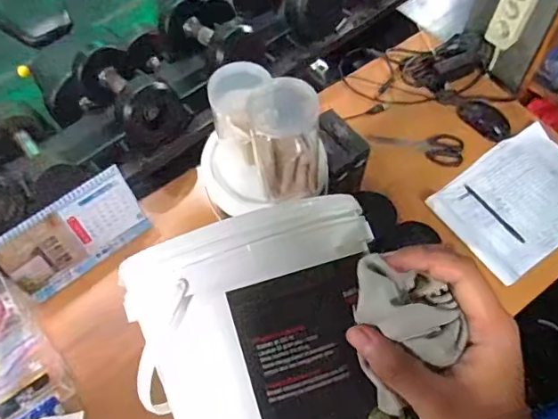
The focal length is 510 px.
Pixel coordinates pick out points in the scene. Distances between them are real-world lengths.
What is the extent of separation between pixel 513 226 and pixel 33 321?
907 mm

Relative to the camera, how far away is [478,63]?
1.250 m

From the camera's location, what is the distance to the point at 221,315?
0.302m

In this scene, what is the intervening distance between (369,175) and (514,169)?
0.313 metres

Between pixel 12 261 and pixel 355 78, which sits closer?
pixel 12 261

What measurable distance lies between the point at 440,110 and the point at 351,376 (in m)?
0.954

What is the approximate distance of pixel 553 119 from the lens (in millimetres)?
1218

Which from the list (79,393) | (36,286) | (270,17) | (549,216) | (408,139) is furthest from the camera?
(270,17)

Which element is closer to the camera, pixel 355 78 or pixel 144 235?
pixel 144 235

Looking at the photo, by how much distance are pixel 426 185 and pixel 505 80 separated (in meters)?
0.392

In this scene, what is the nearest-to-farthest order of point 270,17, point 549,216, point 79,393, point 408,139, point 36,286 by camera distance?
point 79,393 < point 36,286 < point 549,216 < point 408,139 < point 270,17

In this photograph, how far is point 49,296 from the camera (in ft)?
3.001

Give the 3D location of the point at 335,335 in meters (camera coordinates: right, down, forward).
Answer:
(0.034, 0.077, 0.306)

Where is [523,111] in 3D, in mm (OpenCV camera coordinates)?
(542, -214, 1144)

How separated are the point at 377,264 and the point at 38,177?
78.4 cm

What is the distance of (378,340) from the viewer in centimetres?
29.7

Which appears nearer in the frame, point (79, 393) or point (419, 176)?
point (79, 393)

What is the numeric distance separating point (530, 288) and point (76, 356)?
32.49 inches

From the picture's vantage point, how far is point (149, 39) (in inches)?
56.19

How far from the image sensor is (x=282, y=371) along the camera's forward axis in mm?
297

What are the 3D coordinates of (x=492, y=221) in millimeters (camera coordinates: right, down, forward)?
(416, 25, 993)

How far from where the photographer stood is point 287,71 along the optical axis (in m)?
1.199

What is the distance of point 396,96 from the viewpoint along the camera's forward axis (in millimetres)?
1172
